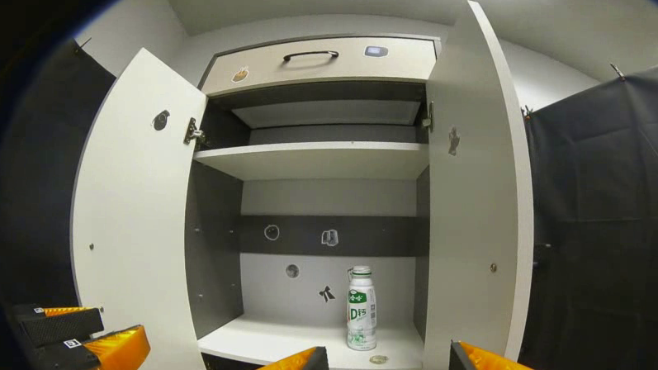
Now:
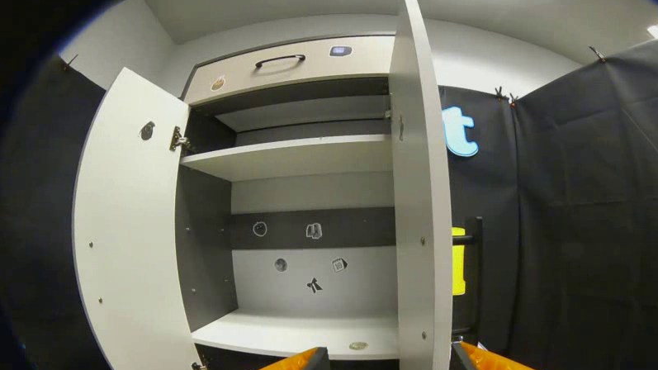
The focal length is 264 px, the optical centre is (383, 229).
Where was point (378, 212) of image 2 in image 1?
[398, 222]
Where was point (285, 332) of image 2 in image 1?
[295, 341]
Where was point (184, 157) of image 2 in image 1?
[198, 151]
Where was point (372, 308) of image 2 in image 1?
[390, 319]
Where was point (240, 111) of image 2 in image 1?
[259, 107]
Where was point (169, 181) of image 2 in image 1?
[181, 176]
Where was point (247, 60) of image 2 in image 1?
[273, 53]
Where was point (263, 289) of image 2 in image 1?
[272, 295]
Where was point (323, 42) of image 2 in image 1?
[356, 40]
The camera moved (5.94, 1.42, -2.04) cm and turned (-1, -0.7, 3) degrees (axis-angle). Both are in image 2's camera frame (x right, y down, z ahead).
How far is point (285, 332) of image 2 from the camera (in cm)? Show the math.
In image 1: (295, 341)
Lens distortion: too large to triangulate
Estimated depth ≈ 54.4 cm
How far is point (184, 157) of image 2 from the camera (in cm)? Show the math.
In image 1: (198, 151)
Lens distortion: too large to triangulate
Estimated depth ≈ 44.8 cm
